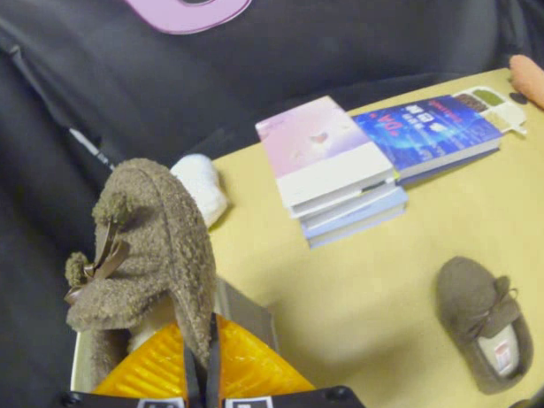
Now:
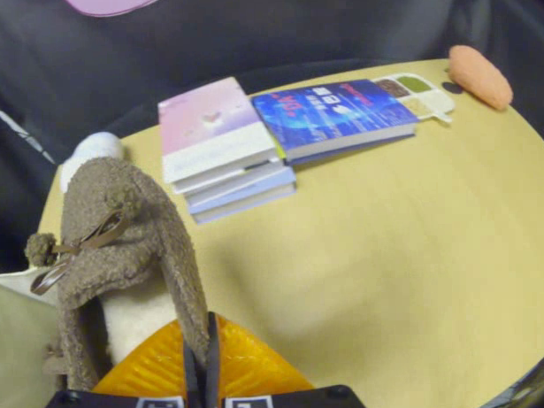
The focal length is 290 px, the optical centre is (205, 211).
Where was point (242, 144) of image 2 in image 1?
[357, 165]
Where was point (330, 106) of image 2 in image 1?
[427, 124]
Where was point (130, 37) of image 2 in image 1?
[213, 56]
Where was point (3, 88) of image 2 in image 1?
[79, 107]
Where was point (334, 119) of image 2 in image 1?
[434, 137]
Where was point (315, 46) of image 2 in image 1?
[391, 62]
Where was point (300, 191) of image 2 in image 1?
[408, 211]
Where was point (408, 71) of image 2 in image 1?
[479, 84]
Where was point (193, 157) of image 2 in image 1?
[308, 180]
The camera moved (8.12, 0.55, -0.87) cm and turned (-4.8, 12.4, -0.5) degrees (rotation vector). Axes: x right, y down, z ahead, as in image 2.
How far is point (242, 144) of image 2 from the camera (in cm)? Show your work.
Same point in image 1: (357, 165)
Lens distortion: too large to triangulate
Estimated depth ≈ 39.7 cm
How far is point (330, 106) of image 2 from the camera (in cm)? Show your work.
Same point in image 1: (427, 124)
Lens distortion: too large to triangulate
Estimated depth ≈ 44.7 cm
